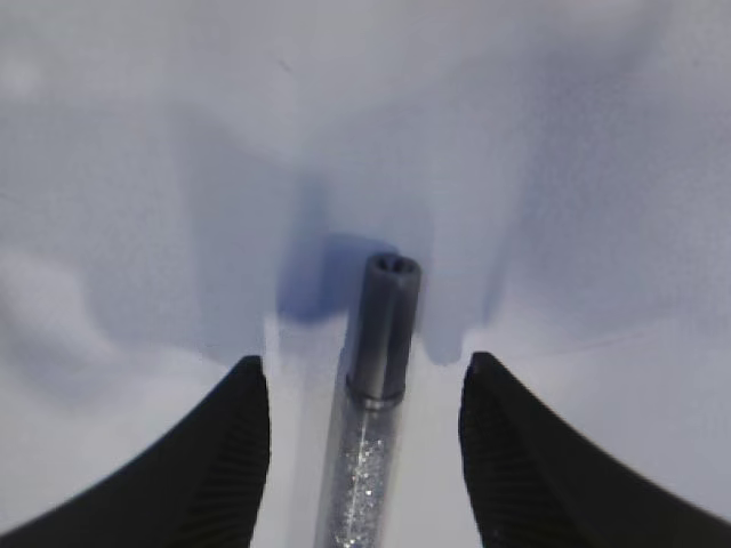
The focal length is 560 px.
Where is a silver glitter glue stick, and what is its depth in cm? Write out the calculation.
Location: (363, 425)
Edge pixels: (340, 398), (399, 408)
Span in the image = sqrt((399 - 340)^2 + (408 - 398)^2) = 60 px
Actual span ≈ 1.4 cm
Depth = focal length * actual span / span in the image = 560 * 1.4 / 60 = 13.1 cm
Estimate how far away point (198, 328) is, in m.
0.130
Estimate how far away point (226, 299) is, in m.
0.127
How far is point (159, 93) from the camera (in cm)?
11.1
